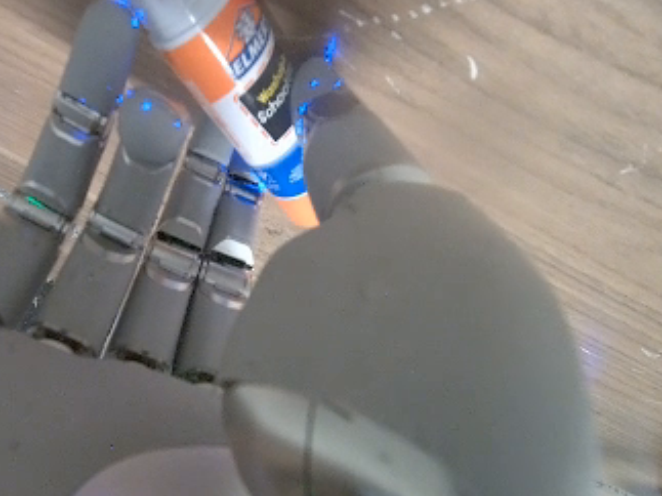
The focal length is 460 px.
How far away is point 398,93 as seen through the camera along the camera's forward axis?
141mm

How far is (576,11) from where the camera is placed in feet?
0.368

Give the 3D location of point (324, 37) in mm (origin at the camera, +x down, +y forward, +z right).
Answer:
(-53, 129, -3)

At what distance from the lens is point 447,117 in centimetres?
14.5

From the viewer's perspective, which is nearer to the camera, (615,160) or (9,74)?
(615,160)

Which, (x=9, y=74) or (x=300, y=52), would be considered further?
(x=9, y=74)

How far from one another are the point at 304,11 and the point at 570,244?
4.74 inches

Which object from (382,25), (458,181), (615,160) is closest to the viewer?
(382,25)

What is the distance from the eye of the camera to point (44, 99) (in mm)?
186

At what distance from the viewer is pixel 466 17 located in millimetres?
117

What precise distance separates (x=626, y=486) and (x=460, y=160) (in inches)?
16.77

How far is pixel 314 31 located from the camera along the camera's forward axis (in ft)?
0.422

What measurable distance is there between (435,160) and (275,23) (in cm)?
6.7

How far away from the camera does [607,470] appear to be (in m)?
0.435

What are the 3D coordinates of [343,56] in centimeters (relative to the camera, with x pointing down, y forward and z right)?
(-5.0, 13.4, 0.2)

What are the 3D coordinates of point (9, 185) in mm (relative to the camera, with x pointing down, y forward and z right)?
(-42, 288, -230)

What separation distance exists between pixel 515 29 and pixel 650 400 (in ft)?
0.773

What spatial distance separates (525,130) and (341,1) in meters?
0.062

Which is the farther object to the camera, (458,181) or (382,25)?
(458,181)

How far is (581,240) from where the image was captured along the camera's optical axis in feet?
0.591

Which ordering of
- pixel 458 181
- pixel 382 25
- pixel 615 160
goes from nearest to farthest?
pixel 382 25 → pixel 615 160 → pixel 458 181

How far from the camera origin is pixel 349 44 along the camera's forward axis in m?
0.130

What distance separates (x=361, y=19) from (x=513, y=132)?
0.053 m
